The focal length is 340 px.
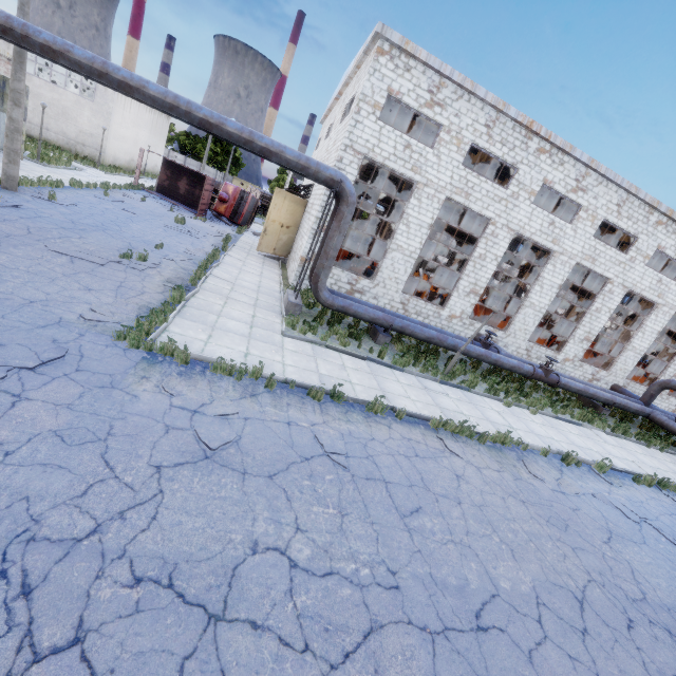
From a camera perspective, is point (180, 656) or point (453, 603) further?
point (453, 603)

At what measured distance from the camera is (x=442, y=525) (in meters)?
5.77

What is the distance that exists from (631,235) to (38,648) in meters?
26.5

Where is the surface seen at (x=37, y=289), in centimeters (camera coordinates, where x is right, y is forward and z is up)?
(-673, 757, 108)

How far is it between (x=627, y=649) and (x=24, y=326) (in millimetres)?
11157

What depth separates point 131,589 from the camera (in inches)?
129

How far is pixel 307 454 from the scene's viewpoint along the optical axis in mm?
6074

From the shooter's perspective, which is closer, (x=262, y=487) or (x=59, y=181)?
(x=262, y=487)

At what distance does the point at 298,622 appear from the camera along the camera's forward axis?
3580mm

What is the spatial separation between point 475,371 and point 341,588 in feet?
44.4

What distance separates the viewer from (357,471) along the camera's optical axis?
6.19m

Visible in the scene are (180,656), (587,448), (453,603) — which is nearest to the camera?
(180,656)

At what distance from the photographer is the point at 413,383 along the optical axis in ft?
37.7

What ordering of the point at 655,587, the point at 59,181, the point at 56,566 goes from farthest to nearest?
the point at 59,181 > the point at 655,587 > the point at 56,566

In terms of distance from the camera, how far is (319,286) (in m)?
12.6

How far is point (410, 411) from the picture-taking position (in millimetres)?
9055

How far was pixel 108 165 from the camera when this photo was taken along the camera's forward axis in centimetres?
3203

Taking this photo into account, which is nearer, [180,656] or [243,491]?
[180,656]

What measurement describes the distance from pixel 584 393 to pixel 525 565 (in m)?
14.7

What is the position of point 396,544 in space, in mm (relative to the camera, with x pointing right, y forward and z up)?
(871, 5023, -3069)

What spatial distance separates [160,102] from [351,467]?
36.9 feet

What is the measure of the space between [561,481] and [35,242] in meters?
16.2

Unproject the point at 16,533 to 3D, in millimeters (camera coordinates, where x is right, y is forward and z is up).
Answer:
(-3161, 3322, -1926)
